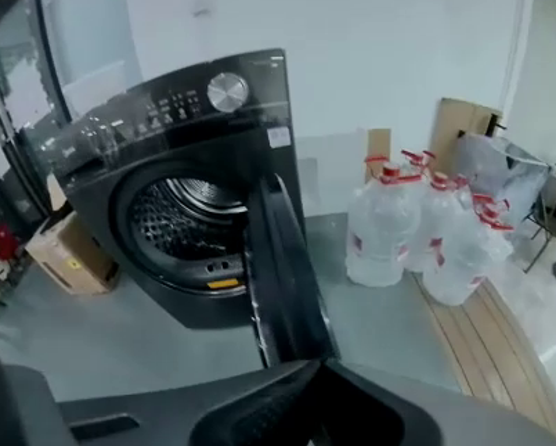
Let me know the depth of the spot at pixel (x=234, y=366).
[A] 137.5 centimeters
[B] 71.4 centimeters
B
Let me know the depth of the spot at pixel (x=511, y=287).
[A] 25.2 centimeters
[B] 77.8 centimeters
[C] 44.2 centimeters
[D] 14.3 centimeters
B
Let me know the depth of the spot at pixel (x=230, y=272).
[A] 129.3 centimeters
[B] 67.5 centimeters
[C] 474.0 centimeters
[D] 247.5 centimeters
B
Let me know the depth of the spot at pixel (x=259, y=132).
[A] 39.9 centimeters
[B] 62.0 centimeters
A
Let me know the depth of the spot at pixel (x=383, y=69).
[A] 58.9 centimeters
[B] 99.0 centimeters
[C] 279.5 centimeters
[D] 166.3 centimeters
B
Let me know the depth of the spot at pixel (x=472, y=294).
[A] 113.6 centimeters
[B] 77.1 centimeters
B
